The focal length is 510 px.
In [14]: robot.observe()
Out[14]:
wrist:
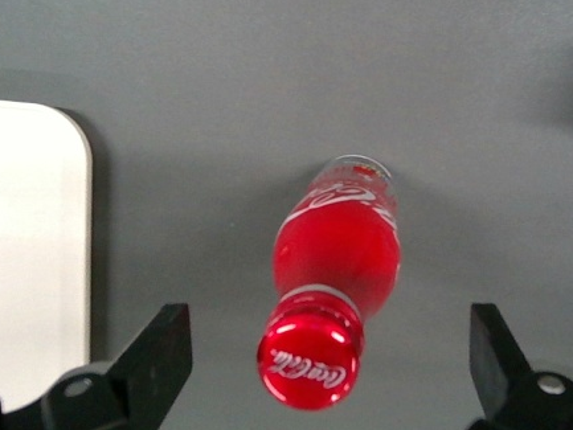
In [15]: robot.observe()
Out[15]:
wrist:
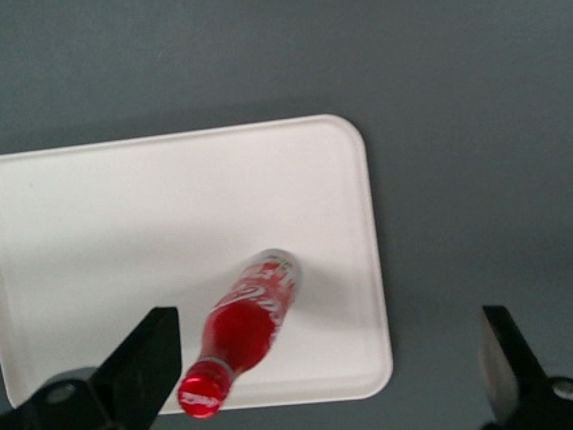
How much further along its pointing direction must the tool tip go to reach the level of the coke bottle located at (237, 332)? Roughly 164 mm.
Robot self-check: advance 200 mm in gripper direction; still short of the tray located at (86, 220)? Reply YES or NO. YES.
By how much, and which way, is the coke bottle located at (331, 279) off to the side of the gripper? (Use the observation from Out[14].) Right: 2 mm.
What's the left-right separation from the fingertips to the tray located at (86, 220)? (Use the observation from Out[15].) Left: 242 mm.
